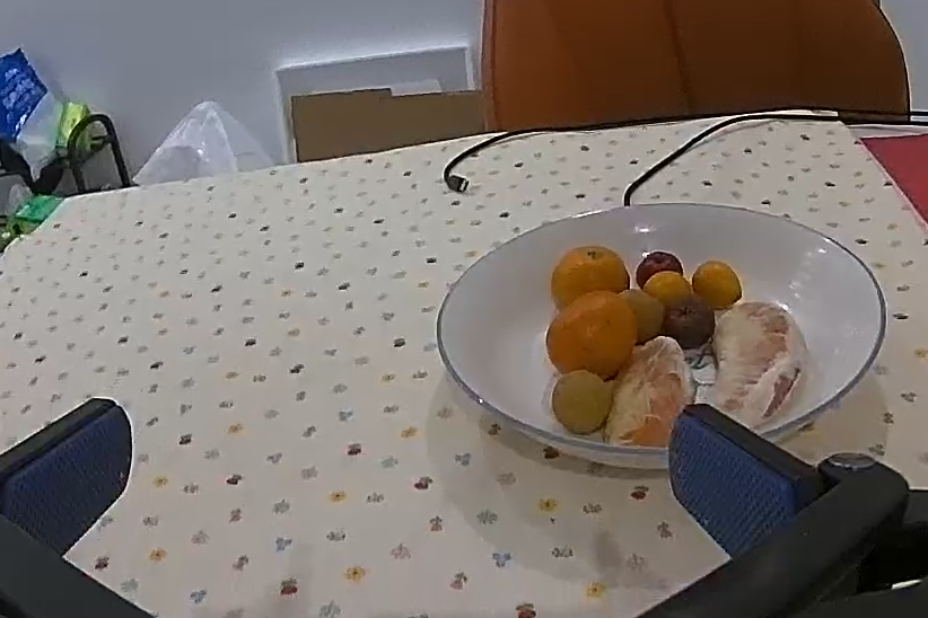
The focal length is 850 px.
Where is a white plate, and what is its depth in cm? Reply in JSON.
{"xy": [499, 305], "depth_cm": 42.4}
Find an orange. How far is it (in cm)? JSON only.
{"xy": [594, 335], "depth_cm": 36.5}
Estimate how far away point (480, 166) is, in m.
0.661
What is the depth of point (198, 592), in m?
0.302
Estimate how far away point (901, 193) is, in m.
0.486
